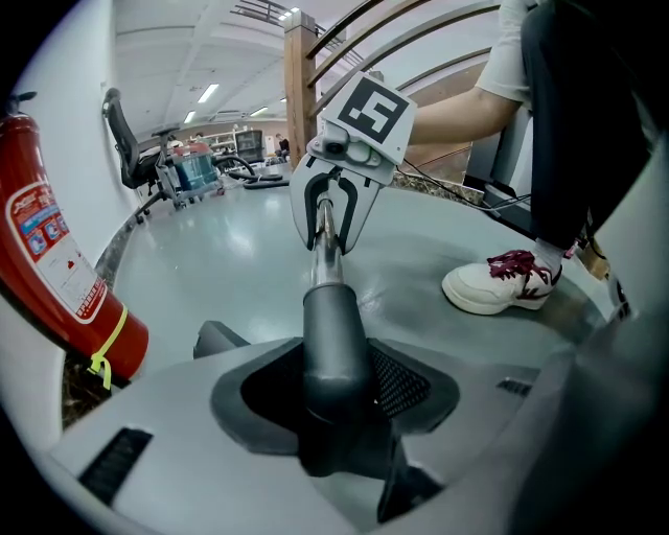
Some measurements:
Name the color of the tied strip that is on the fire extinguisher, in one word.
Yellow
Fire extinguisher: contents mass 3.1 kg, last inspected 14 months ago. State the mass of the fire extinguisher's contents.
The fire extinguisher's contents have a mass of 3.1 kg.
What's the z-distance of the spot at (462, 288) from the camera (cm)?
roughly 22.5 cm
What depth would a depth sensor at the camera report for the point at (335, 346) (cm)?
roughly 8.4 cm
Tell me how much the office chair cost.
Can't tell from the photo.
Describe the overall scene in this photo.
A gripper with a black and white square marker holds a metal rod that rises from a dark cylindrical base, in a room with a shiny grey-green floor. A red cylinder with a label stands at the left, and a person in dark trousers and white shoes with dark red laces is at the right. An office chair and other items are in the background, under ceiling lights.
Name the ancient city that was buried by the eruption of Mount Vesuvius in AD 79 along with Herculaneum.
Pompeii
How far apart, point to point, are the point at (335, 346) and the spot at (205, 299) (cm)?
roughly 31.2 cm
